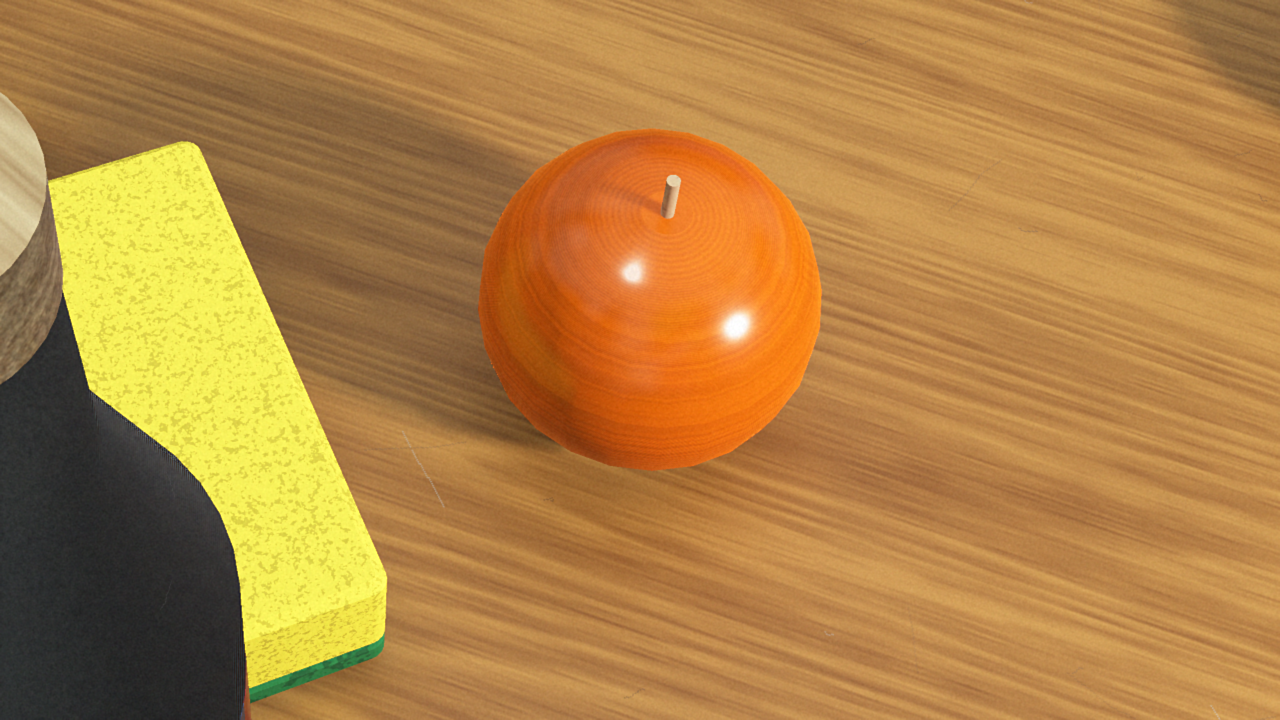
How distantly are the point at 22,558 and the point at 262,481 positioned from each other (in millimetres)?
174

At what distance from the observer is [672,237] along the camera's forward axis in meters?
0.450

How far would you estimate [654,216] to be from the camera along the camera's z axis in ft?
1.483

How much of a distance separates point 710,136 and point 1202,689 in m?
0.152

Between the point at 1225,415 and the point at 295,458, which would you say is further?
the point at 1225,415

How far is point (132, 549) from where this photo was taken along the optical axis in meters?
0.292

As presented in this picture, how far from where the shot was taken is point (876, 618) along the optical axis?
0.482 m

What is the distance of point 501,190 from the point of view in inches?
20.58

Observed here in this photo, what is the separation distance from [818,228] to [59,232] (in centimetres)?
15.4

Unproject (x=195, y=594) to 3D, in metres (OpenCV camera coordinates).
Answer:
(-0.054, 0.028, 0.307)

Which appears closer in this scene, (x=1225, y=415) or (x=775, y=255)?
(x=775, y=255)

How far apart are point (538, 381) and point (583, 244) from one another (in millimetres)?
27

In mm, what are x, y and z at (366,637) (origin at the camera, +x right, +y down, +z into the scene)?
(-49, 50, 457)

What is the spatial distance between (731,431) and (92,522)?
0.644 feet

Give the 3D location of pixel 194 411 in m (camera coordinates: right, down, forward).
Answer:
(-0.080, 0.009, 0.455)

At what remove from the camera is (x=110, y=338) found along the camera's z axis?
0.461 meters

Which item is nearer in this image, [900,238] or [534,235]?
[534,235]

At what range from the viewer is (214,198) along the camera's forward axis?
479 millimetres

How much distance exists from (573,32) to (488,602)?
5.33 inches

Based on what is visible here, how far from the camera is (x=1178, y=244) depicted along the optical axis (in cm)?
53.3

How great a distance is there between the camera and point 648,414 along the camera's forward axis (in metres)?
0.454
